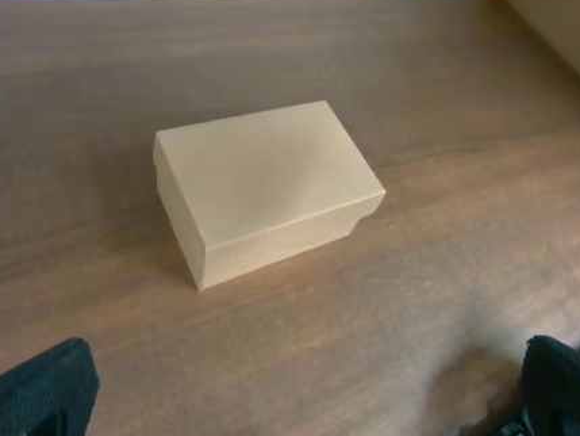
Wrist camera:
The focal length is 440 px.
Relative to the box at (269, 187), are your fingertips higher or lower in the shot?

Lower

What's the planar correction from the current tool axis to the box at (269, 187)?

Left 4.2 cm, down 9.8 cm

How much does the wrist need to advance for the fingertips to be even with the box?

31.2 cm

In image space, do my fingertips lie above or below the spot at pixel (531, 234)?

Below

